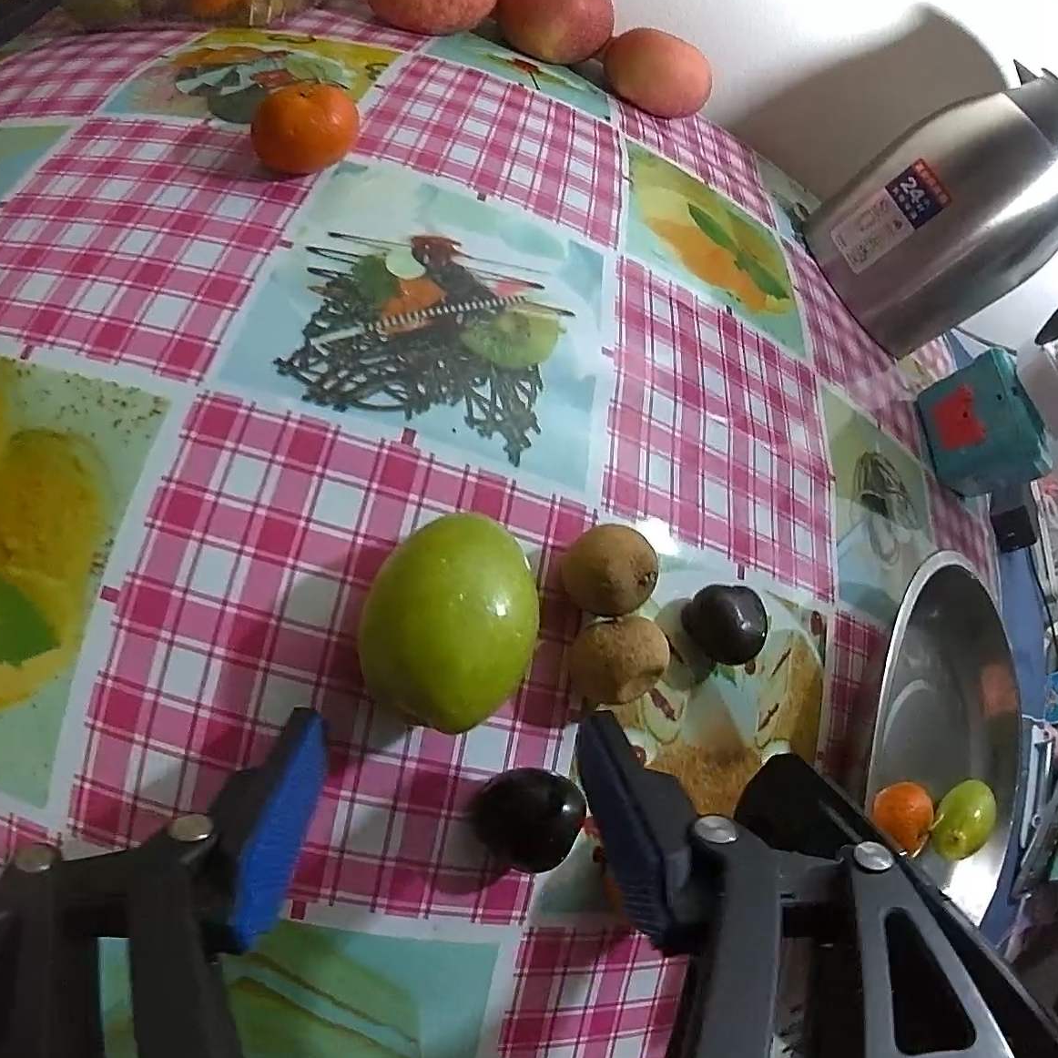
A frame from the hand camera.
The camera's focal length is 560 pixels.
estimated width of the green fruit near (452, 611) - 3.7 cm
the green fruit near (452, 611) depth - 11.0 cm
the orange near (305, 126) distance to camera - 14.2 cm
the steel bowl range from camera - 20.1 cm
